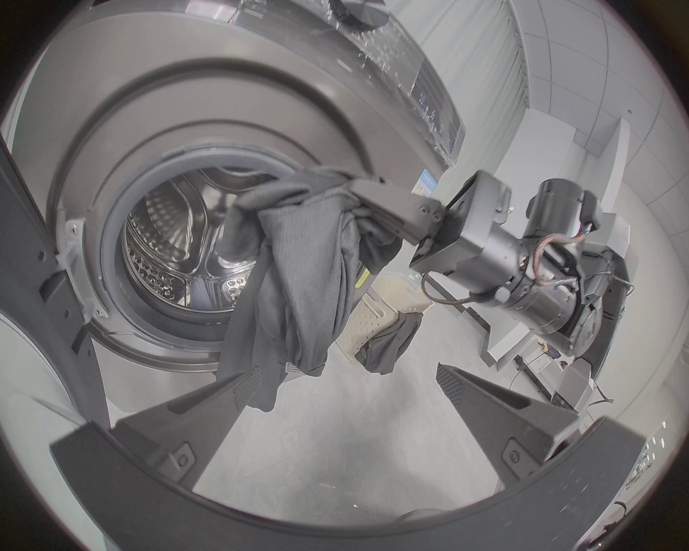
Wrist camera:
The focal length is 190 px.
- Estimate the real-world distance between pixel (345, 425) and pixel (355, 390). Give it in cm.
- 15.7 cm
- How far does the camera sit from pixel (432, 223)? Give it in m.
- 0.122 m
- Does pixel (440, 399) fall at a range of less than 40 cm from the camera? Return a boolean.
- False
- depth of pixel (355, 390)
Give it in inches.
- 26.6 in
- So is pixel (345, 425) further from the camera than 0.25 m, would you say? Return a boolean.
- True
